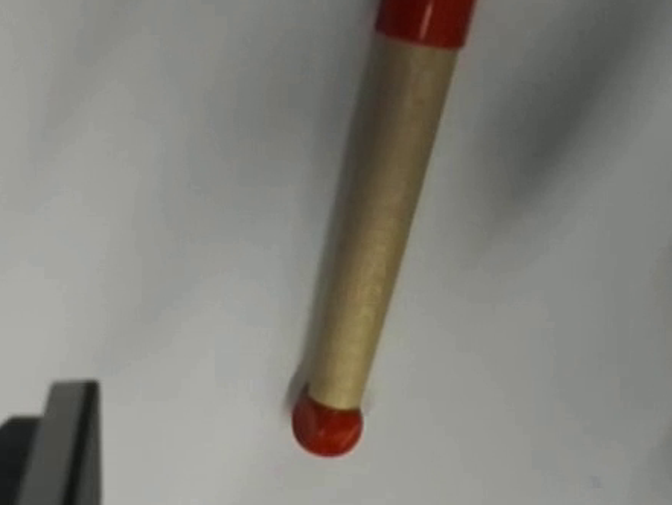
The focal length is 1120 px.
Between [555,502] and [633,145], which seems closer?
[633,145]

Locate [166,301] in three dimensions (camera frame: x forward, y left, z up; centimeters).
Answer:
(23.1, 3.5, -1.0)

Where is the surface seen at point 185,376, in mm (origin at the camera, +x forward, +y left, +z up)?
(237, 32, -26)

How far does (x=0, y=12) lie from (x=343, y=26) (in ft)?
0.217

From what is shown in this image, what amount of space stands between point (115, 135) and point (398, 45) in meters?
0.058

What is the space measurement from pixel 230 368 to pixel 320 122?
0.182 feet

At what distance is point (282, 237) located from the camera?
0.229 meters

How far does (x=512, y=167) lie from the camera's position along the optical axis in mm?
229

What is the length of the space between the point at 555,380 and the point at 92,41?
119 mm

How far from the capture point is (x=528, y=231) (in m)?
0.233

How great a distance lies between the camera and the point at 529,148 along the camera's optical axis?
22.8 centimetres

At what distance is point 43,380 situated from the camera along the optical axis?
23.4 centimetres

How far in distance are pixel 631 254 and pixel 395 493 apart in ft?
0.233

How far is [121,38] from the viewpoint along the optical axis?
0.215 meters

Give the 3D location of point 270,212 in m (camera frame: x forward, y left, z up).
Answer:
(0.227, 0.014, 0.008)

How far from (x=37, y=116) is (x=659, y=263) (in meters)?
0.129

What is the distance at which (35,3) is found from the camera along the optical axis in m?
0.211

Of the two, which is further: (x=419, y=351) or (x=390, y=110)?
(x=419, y=351)

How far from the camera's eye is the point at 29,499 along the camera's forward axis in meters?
0.121

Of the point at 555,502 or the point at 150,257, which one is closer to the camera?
the point at 150,257

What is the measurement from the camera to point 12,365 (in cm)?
23.3
